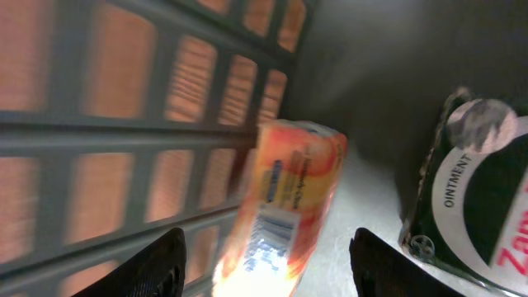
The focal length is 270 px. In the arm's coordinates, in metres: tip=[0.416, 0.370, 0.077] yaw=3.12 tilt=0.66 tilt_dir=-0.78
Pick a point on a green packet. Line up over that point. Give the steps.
Green packet: at (464, 234)
Spot straight below the gripper: (263, 243)
Gap right in the image ≈ 0.063 m
Gap up in the image ≈ 0.005 m
Image right, in the arm's axes = (cos(yaw), sin(yaw)) = (cos(3.12), sin(3.12)) = (-1.000, 0.022)
Image up, in the arm's axes = (-sin(yaw), cos(yaw)) = (-0.022, -1.000)
Move = gap right × image right + gap up × image up = 0.063 × (-1.000, 0.022) + 0.005 × (-0.022, -1.000) = (-0.063, -0.004) m
Goal = tip + move = (0.416, 0.370) + (-0.063, -0.004) = (0.353, 0.366) m
Distance to move = √((-0.063)² + (-0.004)²) = 0.063 m
Lined up before moving (within 0.02 m)? 0.063 ≥ 0.02, so no
